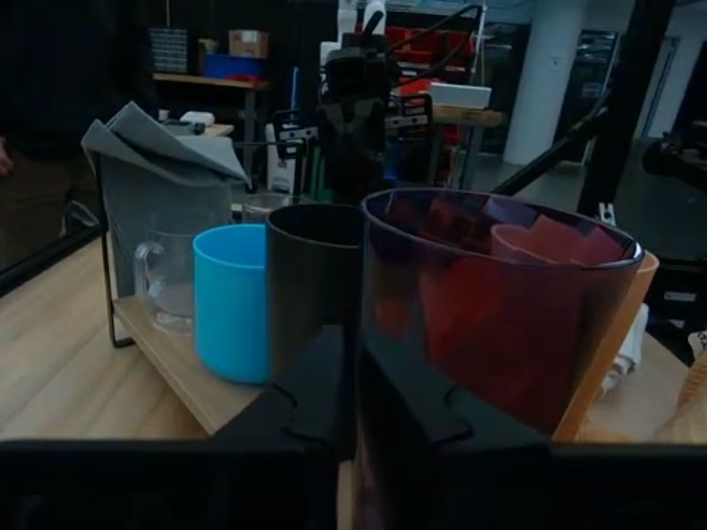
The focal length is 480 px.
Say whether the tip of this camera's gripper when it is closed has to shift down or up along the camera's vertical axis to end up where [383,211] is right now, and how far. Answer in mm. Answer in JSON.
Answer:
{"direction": "up", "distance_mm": 40}

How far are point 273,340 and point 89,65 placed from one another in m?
1.294

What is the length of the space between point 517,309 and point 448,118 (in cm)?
245.1

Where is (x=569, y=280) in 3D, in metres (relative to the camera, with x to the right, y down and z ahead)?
(0.058, 0.004, 0.133)

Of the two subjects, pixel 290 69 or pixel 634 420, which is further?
pixel 290 69

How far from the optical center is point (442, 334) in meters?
0.142

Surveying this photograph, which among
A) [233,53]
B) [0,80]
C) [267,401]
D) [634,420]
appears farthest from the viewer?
[233,53]

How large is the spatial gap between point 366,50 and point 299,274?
41.3cm

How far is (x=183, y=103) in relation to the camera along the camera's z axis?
192.72 inches

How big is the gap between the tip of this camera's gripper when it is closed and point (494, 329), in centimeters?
4.7

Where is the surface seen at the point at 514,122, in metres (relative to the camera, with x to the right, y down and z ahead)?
(1.994, -1.771, 6.122)

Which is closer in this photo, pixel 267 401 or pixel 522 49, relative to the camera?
pixel 267 401

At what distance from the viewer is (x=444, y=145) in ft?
11.766

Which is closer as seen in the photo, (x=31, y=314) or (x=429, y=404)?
(x=429, y=404)

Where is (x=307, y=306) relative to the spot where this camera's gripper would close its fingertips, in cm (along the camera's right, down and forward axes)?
(-2.4, 0.0, 11.8)

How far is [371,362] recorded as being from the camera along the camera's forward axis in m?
0.089

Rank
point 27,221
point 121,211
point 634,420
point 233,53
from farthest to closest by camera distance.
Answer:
point 233,53 → point 27,221 → point 634,420 → point 121,211

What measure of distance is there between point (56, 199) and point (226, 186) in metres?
1.167

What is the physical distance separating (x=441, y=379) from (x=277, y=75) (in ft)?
18.148

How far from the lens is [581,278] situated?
0.133 metres

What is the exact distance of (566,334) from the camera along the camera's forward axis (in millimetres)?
139

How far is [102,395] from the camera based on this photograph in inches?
13.84

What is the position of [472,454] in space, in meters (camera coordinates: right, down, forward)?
(0.013, 0.021, 0.054)

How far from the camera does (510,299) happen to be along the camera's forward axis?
0.441ft

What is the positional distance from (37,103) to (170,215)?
107.6 cm

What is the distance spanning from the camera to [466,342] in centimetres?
14.0

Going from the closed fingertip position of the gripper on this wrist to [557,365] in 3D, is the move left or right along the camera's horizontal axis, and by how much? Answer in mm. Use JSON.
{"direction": "right", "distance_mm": 58}
